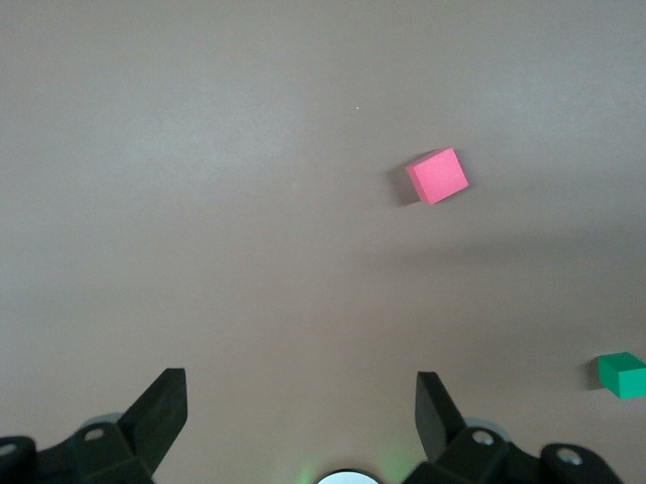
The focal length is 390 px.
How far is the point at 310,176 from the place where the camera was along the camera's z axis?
1.983 feet

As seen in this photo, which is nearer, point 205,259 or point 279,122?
point 279,122

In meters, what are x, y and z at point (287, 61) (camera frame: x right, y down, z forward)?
(-0.057, -0.271, 0.569)

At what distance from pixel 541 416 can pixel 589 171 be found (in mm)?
426

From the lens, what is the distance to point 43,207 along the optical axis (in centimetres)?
62.6

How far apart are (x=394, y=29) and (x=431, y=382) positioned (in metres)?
0.555

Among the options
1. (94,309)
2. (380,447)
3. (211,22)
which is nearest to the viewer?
(211,22)

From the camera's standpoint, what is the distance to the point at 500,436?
103mm

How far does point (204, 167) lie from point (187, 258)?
151 millimetres

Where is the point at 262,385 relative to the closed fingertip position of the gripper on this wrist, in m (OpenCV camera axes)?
(-0.101, 0.183, 0.521)

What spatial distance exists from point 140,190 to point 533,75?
0.618 meters

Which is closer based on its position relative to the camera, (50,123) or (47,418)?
(50,123)

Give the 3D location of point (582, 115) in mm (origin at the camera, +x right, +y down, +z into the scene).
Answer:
(380, -194, 574)

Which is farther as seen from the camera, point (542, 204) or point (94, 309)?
point (94, 309)

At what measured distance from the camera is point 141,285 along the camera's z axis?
0.651 metres

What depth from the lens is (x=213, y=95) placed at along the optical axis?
1.910 ft

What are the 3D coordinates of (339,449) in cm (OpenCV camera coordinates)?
(2.5, 37.0, 70.9)

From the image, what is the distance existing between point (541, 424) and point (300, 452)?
0.434m

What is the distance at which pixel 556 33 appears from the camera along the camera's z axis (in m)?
0.551

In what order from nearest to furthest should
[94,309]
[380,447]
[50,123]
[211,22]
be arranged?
1. [211,22]
2. [50,123]
3. [94,309]
4. [380,447]

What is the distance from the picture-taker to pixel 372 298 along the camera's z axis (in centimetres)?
64.4

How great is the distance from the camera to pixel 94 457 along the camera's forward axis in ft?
0.326

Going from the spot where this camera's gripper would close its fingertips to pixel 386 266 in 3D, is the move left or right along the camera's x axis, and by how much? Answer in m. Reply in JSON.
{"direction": "right", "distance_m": 0.107}

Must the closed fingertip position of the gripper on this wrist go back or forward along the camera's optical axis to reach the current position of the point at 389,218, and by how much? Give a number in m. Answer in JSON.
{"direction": "forward", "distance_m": 0.451}

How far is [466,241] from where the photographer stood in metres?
0.619

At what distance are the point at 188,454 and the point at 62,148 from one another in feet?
1.878

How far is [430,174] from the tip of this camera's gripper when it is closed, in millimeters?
438
